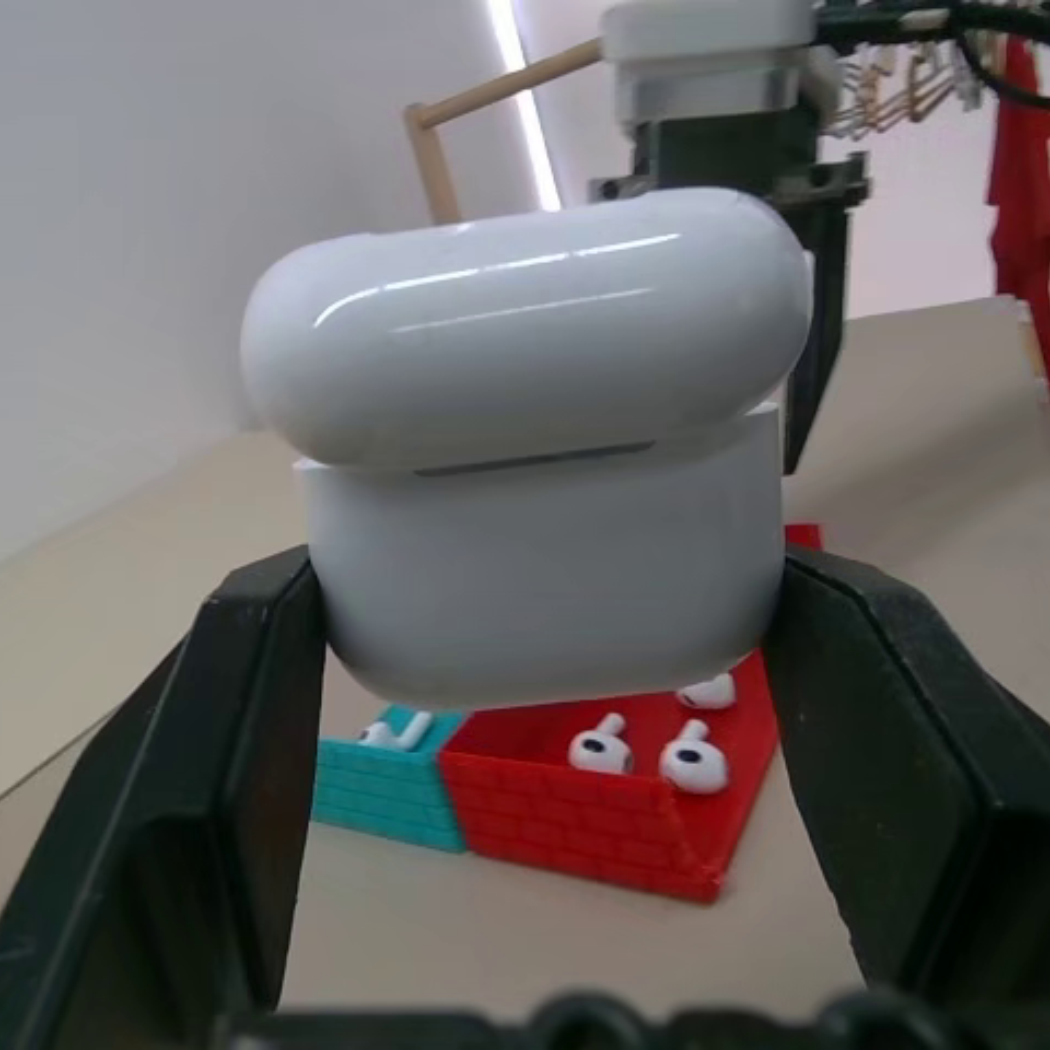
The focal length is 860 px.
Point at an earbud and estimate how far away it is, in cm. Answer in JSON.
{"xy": [692, 764], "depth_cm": 22.7}
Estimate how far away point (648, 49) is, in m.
0.207
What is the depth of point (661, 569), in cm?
8.4
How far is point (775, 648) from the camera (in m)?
0.090
